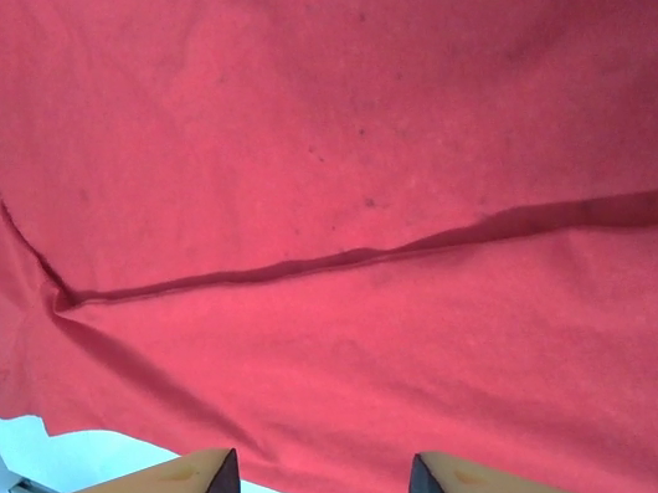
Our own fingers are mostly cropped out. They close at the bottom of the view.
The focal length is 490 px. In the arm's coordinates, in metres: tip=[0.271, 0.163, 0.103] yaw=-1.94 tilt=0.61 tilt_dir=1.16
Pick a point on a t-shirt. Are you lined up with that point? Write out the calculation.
T-shirt: at (358, 186)
Going straight down, the gripper lands at: (481, 305)
Gap right in the image: about -0.048 m
Gap up in the image: about 0.033 m
Image right, in the arm's axes = (cos(yaw), sin(yaw)) = (cos(-1.94), sin(-1.94)) = (-0.361, -0.933)
Image up, in the arm's axes = (-sin(yaw), cos(yaw)) = (0.933, -0.361)
Move = gap right * image right + gap up * image up = -0.048 * (-0.361, -0.933) + 0.033 * (0.933, -0.361) = (0.048, 0.033) m
Target = tip + move = (0.271, 0.163) + (0.048, 0.033) = (0.319, 0.196) m
Distance to move = sqrt(0.048^2 + 0.033^2) = 0.058 m
Lined up (within 0.02 m)? 0.058 >= 0.02, so no
